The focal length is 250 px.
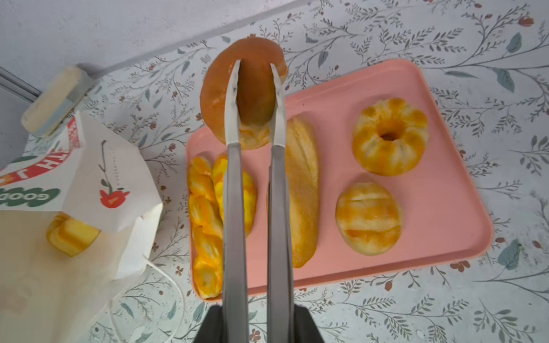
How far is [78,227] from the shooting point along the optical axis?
1.113 ft

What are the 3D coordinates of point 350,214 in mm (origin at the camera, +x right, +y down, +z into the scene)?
(88, 47, 287)

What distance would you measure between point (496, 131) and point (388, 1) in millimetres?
260

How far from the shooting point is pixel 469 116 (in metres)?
0.337

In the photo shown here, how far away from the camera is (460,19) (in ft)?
1.267

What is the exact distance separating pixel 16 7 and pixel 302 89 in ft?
1.961

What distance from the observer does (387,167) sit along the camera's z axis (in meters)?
0.310

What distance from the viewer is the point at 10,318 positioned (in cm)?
22.8

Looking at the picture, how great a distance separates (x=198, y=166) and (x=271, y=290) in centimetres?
33.4

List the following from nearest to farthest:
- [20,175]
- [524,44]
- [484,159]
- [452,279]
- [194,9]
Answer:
[20,175]
[452,279]
[484,159]
[524,44]
[194,9]

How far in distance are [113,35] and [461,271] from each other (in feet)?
2.453

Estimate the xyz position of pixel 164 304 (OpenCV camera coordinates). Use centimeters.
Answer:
(-16.9, 19.1, 35.7)

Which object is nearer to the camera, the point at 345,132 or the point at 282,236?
the point at 282,236

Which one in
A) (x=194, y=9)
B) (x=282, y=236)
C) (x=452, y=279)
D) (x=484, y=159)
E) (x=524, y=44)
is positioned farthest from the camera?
(x=194, y=9)

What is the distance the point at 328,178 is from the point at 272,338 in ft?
0.969

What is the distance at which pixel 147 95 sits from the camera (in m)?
0.515

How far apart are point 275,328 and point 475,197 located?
0.320 m

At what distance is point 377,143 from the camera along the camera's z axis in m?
0.305

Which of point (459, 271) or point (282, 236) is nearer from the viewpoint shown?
point (282, 236)

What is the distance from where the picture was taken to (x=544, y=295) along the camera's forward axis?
26.1cm

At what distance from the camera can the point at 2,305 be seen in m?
0.228

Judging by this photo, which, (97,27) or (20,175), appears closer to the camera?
(20,175)

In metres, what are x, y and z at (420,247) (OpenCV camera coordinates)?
(0.173, 0.086, 0.298)
